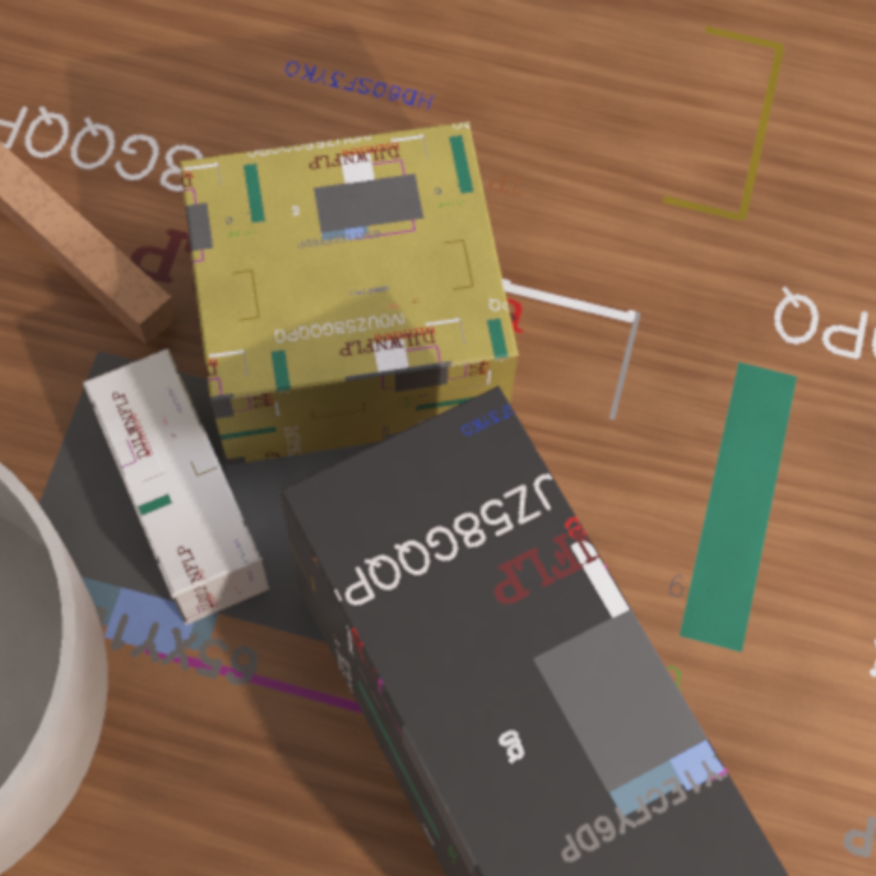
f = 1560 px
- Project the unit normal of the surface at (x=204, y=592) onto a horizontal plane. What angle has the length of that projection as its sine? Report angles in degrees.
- Approx. 89°
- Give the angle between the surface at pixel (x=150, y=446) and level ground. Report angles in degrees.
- Approx. 0°
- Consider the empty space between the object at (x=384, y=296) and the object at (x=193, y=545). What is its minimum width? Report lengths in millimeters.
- Approx. 4 millimeters
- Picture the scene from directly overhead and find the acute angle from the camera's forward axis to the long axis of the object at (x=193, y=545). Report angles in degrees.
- Approx. 28°
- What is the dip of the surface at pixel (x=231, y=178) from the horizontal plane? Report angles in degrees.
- Approx. 0°
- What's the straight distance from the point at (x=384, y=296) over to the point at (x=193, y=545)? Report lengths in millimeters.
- Approx. 98 millimeters
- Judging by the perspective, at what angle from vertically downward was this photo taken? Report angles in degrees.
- Approx. 22°
